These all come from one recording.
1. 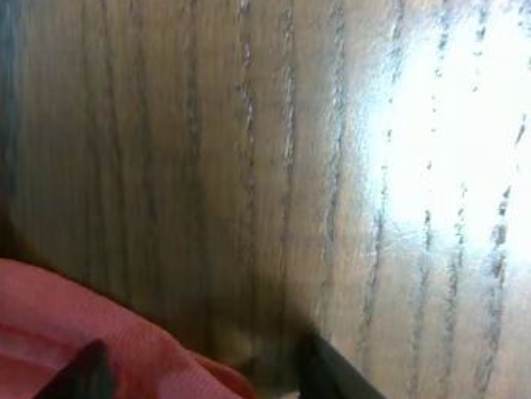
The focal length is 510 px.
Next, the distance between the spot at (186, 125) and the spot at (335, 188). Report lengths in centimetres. 2.5
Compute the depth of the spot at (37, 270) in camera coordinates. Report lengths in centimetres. 8.4
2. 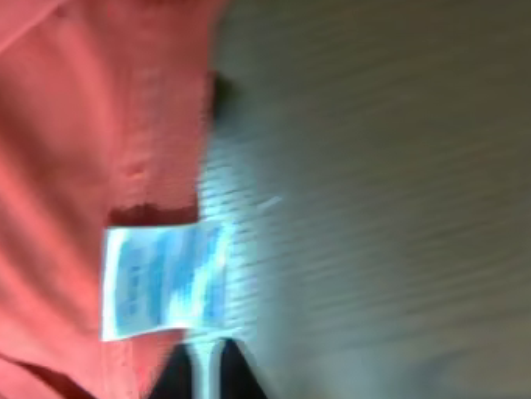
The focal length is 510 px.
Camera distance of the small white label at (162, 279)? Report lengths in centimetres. 14.4
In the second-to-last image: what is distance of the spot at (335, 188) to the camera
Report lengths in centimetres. 8.2
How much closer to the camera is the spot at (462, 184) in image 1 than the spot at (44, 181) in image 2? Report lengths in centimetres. 5.5
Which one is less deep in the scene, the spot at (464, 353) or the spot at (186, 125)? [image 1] spot at (186, 125)
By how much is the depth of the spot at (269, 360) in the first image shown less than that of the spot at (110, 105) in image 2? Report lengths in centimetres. 4.3
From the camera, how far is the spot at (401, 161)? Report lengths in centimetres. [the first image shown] 8.0
